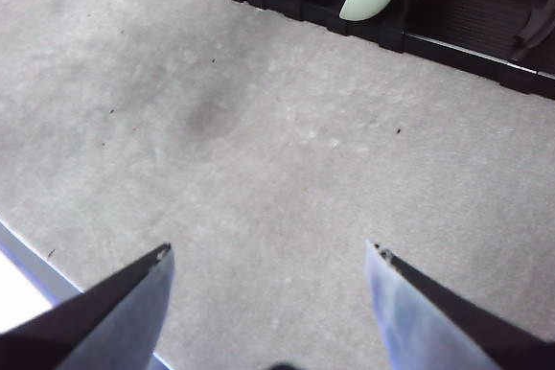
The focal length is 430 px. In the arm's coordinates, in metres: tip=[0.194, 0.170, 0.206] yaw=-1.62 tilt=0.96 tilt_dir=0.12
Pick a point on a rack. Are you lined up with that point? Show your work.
Rack: at (481, 10)
Where the gripper would land if lowered vertically: (342, 362)
Error right in the image ~ 0.153 m
Error up in the image ~ 0.293 m
Image right, in the arm's axes = (cos(yaw), sin(yaw)) = (cos(-1.62), sin(-1.62)) = (-0.049, -0.999)
Image up, in the arm's axes = (-sin(yaw), cos(yaw)) = (0.999, -0.049)
Move = error right * image right + error up * image up = 0.153 * (-0.049, -0.999) + 0.293 * (0.999, -0.049) = (0.285, -0.167) m
Target = tip + move = (0.194, 0.170) + (0.285, -0.167) = (0.479, 0.003) m
Length of the move = sqrt(0.285**2 + (-0.167)**2) = 0.330 m
Lined up (within 0.02 m)? 0.330 >= 0.02, so no
